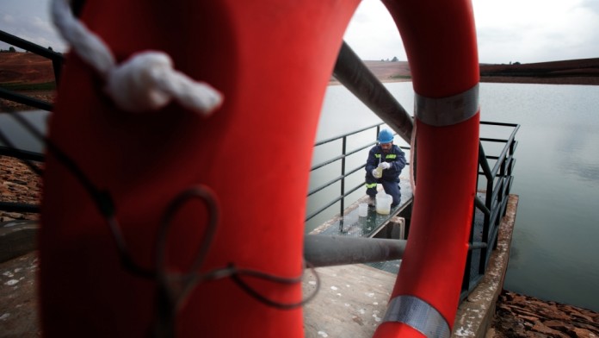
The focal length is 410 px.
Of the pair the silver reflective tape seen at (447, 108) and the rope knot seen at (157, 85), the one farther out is the silver reflective tape.
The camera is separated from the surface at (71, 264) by 28 cm.
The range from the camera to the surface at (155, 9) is 29 cm.
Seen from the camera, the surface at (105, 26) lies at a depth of 28 cm.
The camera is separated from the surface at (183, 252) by 27 cm.
